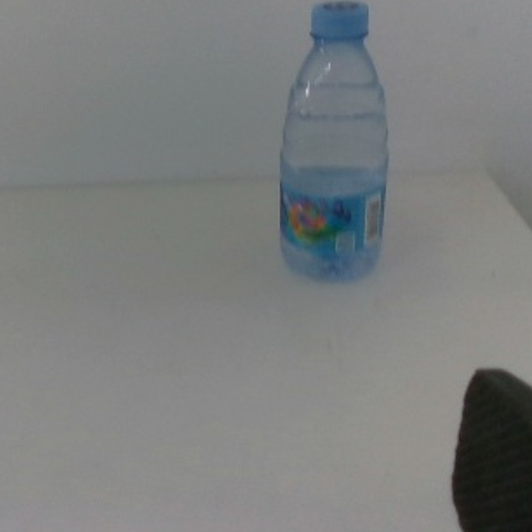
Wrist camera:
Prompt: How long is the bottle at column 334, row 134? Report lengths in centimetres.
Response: 16.9

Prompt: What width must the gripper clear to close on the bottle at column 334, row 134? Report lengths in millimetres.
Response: 61

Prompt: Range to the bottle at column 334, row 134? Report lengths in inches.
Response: 18.3

